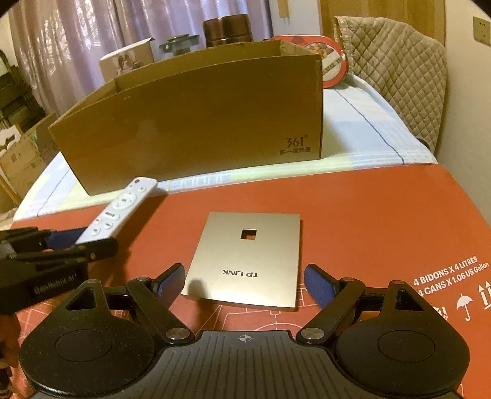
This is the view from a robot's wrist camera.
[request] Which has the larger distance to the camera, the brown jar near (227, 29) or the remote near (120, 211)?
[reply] brown jar
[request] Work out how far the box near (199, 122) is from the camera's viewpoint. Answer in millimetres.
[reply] 219
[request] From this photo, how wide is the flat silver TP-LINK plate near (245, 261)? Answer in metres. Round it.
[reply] 0.09
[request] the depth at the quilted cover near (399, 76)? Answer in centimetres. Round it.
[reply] 46
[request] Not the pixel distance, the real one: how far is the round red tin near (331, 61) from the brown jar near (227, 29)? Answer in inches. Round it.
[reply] 9
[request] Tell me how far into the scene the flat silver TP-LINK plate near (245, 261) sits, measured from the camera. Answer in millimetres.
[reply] 175
